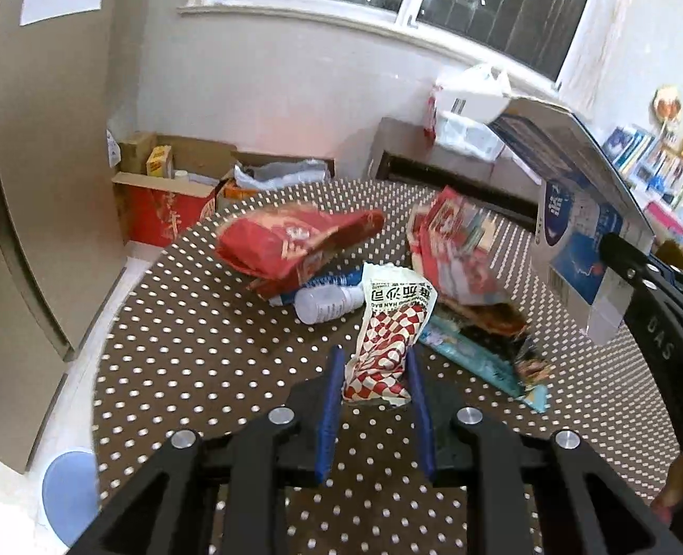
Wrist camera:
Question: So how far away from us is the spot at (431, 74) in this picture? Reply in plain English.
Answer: Its depth is about 900 millimetres.

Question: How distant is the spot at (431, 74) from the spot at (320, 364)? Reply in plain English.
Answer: Around 1056 millimetres, point to point.

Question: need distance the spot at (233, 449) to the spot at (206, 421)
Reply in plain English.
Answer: My estimate is 109 millimetres.

